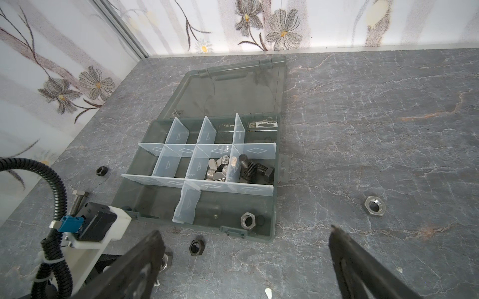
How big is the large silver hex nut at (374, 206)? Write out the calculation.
Real span ≈ 2.6 cm
Edge pixels: (370, 215), (379, 198)
Span in the image = √((379 − 370)² + (215 − 198)²) = 19 px
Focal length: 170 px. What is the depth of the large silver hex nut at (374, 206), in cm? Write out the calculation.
Depth = focal length × real span / span in the image = 170 × 2.6 / 19 = 23.3 cm
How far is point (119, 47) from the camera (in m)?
0.647
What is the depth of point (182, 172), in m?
0.357
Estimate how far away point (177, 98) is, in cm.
45.8
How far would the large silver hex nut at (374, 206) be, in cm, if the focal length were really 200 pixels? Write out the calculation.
Depth = focal length × real span / span in the image = 200 × 2.6 / 19 = 27.4 cm
